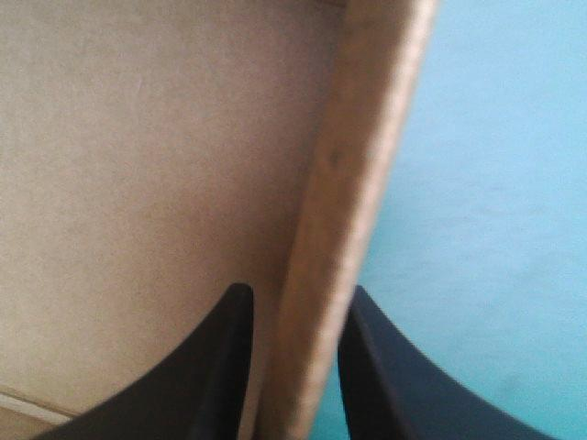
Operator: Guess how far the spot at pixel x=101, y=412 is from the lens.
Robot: 6.5 centimeters.
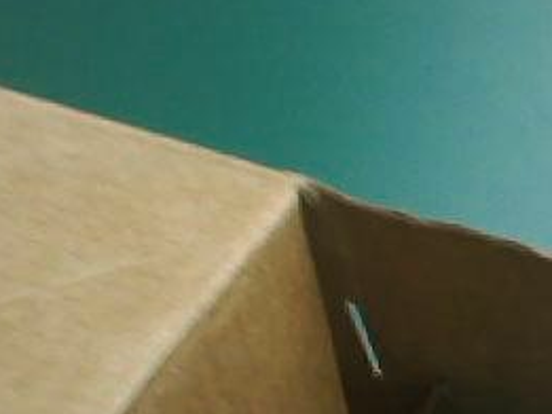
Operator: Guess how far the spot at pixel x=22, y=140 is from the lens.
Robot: 19.8 centimeters.
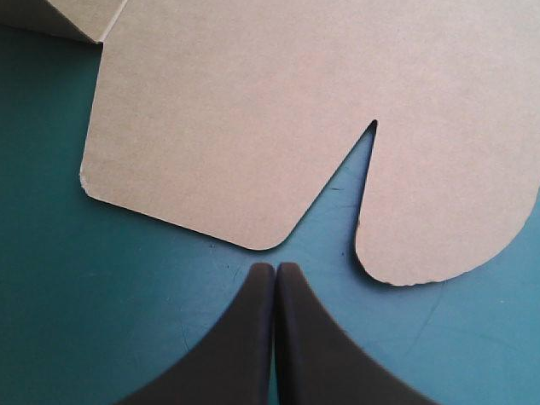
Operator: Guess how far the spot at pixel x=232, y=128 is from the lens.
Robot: 24.4 centimeters.
